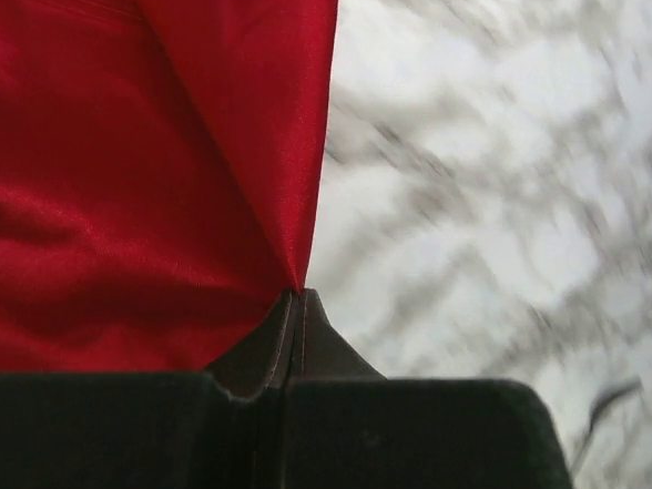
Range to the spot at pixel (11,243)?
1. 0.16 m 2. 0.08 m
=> 1
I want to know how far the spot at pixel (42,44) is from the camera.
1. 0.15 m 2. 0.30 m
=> 1
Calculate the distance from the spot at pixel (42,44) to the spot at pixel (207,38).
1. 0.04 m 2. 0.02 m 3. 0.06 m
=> 3
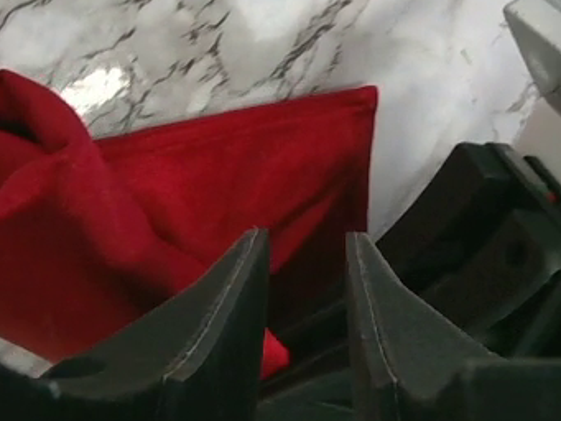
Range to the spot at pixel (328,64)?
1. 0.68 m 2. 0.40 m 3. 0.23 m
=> 3
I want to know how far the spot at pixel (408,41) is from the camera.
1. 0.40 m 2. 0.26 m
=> 2
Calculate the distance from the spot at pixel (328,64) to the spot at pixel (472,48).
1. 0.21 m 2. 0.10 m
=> 2
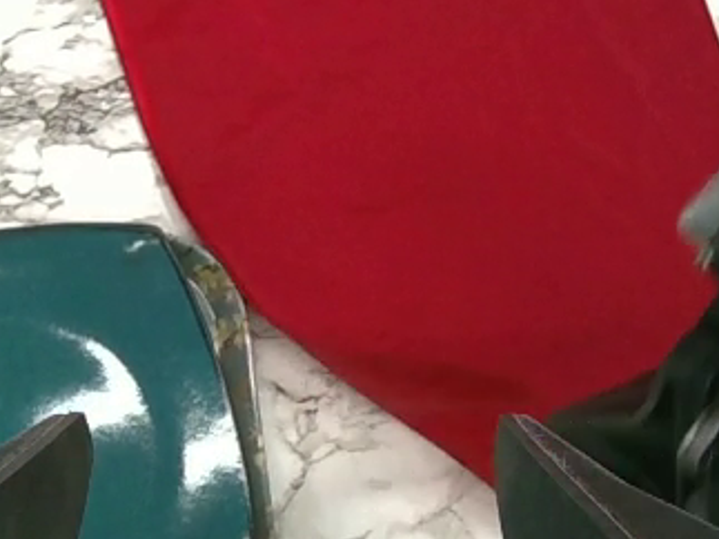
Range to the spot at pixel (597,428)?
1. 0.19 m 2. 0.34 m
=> 2
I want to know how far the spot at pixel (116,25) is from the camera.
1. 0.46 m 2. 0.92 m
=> 1
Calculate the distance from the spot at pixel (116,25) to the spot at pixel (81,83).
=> 0.04 m
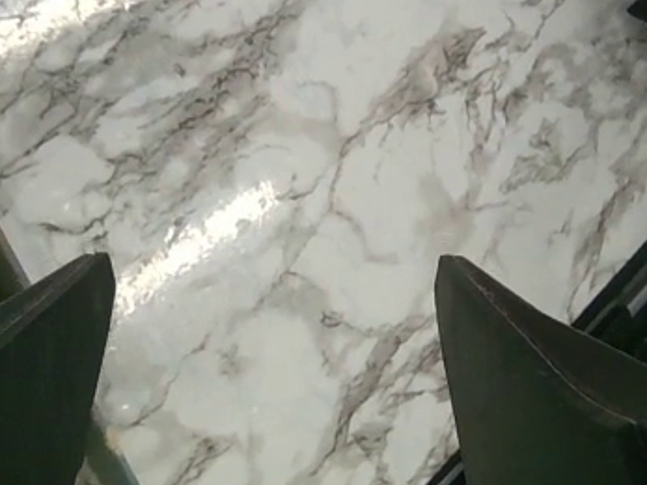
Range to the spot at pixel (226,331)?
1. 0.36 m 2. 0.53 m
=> 1
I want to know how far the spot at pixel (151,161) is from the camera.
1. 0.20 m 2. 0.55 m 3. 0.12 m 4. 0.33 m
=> 4
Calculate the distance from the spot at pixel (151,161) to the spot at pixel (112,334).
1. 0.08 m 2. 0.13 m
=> 1
